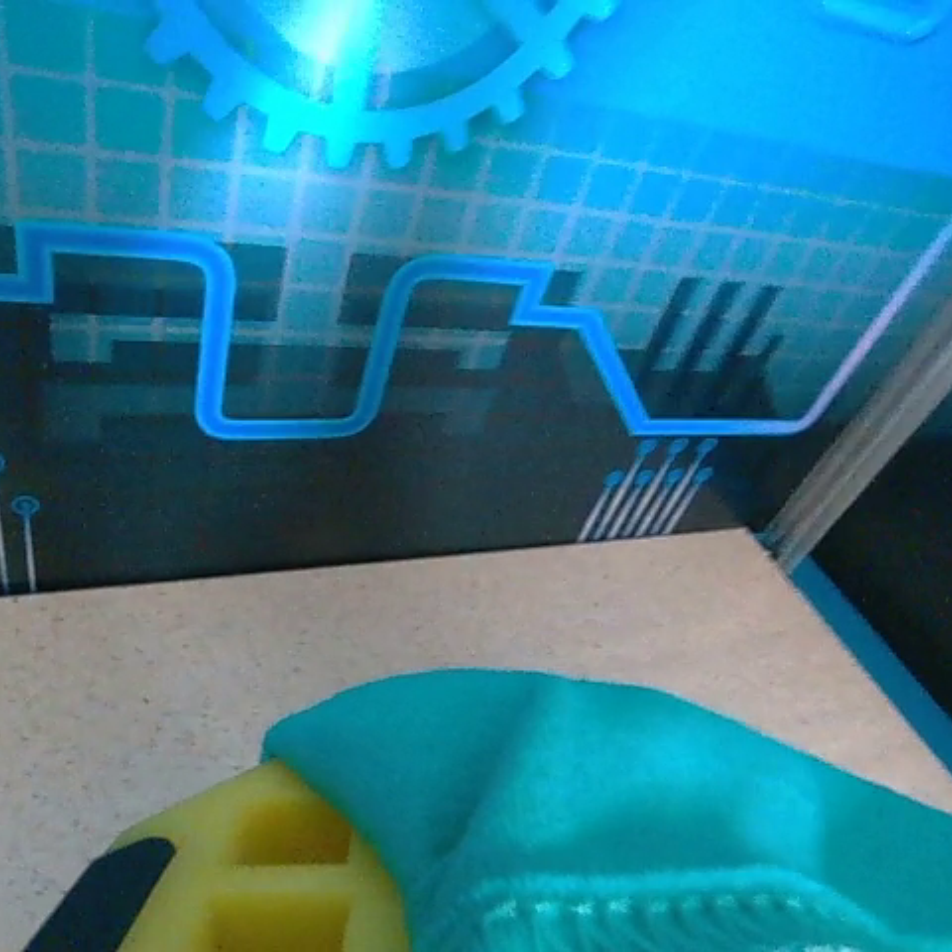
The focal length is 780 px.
The teal cloth @ column 643, row 812 on the left side of the tool?
No.
